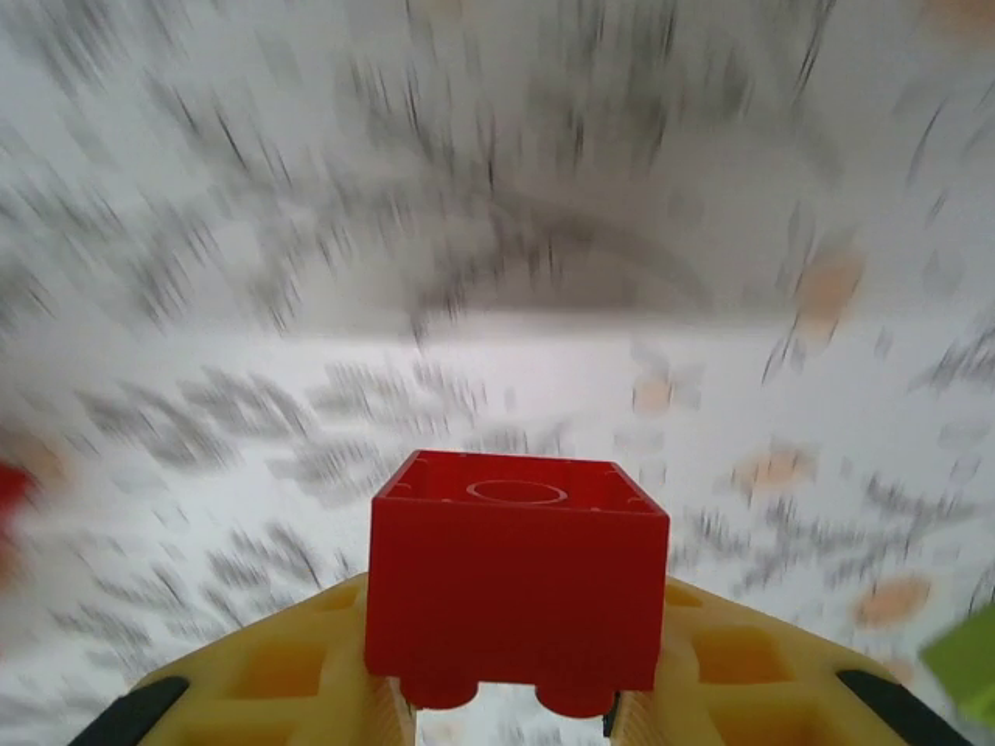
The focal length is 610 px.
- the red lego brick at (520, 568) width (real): 3 cm
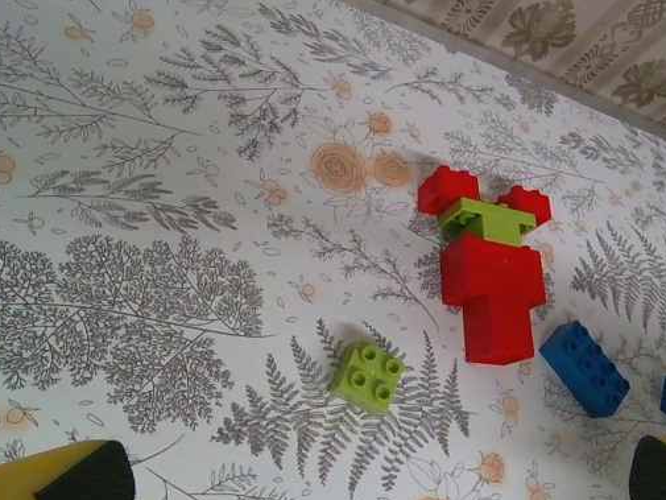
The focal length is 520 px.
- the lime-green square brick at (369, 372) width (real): 3 cm
